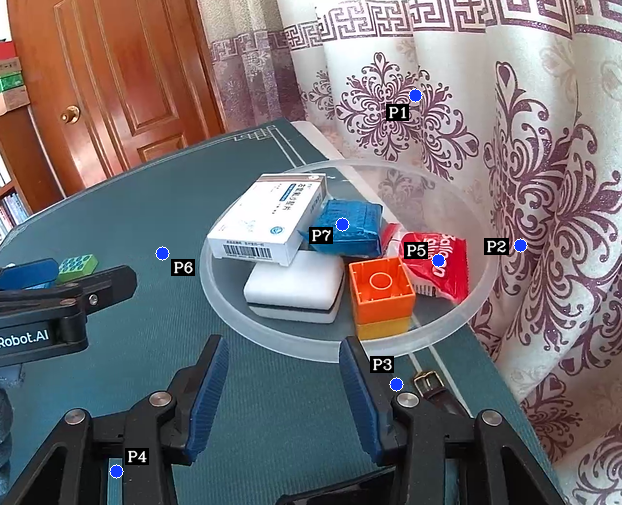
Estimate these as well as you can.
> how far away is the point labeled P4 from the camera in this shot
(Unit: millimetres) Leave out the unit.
118
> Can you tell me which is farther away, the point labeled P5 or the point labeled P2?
point labeled P5
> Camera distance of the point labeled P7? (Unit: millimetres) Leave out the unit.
197
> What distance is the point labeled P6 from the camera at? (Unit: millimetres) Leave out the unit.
285
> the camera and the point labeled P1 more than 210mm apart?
Yes.
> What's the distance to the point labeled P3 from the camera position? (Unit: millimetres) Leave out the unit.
84
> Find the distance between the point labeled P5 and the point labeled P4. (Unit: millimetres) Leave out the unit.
253
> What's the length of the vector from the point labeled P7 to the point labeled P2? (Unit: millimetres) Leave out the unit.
117
